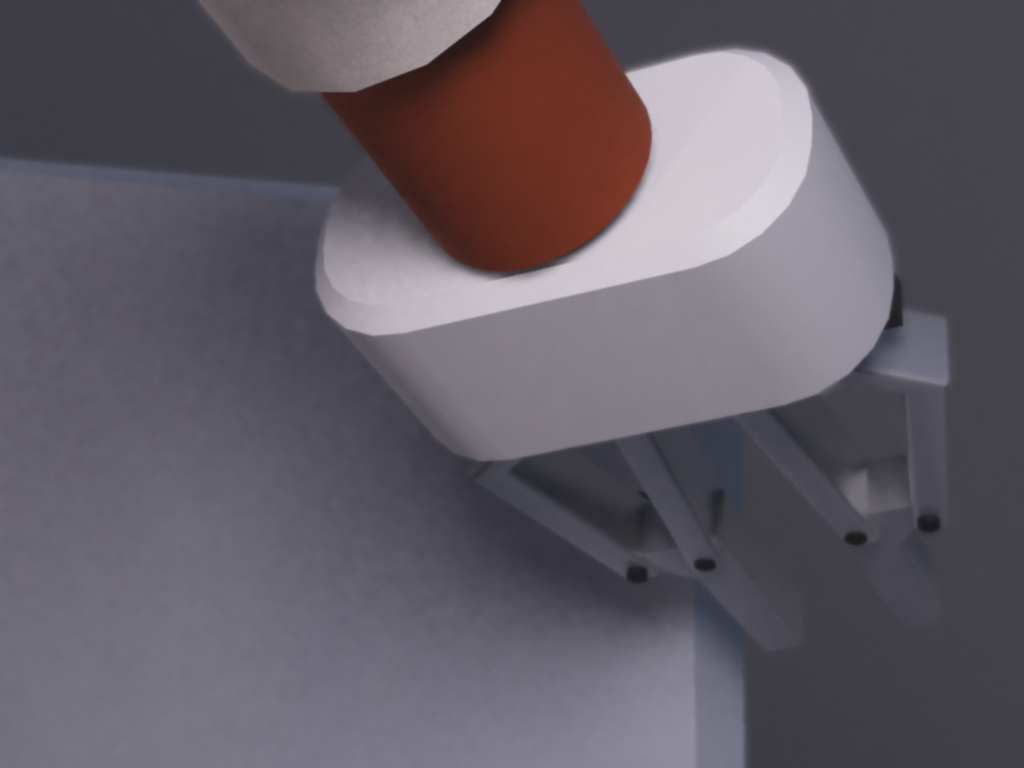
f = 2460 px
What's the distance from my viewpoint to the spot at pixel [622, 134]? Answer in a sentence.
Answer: As far as I can tell, the spot at pixel [622, 134] is 396 mm from the camera.
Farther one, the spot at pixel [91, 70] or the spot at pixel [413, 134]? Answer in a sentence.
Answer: Between the spot at pixel [91, 70] and the spot at pixel [413, 134], the one lying at greater depth is the spot at pixel [91, 70].
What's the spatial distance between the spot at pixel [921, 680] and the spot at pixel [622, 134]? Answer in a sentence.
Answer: The spot at pixel [921, 680] and the spot at pixel [622, 134] sit about 2426 mm from each other.
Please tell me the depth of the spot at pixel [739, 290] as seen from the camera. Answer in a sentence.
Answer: From where the picture was taken, the spot at pixel [739, 290] is about 401 mm away.
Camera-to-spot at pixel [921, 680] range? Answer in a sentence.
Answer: Looking through the camera, the spot at pixel [921, 680] is about 2752 mm away.
